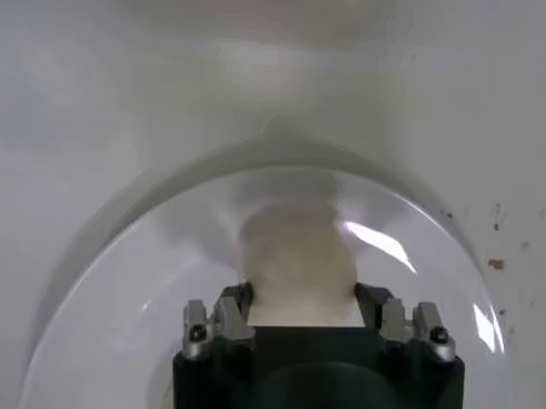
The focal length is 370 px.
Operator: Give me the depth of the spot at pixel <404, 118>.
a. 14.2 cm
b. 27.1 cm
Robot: b.
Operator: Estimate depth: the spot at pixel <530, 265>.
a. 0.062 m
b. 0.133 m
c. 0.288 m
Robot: c.
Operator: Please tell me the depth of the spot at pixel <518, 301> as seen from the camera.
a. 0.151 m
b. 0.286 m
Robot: b.
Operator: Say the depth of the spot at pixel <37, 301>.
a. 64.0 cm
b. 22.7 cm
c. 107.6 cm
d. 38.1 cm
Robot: b.
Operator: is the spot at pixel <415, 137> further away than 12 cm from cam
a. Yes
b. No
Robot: a.
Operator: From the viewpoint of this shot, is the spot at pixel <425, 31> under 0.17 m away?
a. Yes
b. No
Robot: b.
